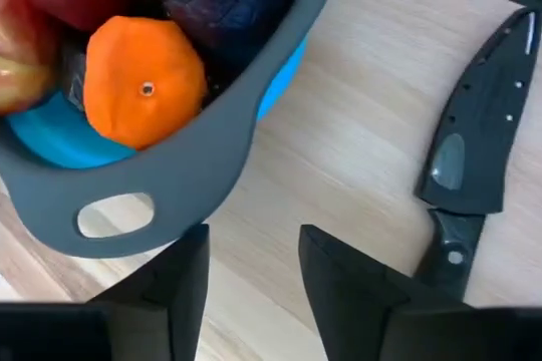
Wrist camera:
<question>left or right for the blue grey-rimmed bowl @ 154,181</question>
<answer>Going by the photo, left.</answer>
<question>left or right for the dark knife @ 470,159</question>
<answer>Going by the photo, right.</answer>
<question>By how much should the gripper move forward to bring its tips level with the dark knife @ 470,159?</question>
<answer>It's 5.0 centimetres.</answer>
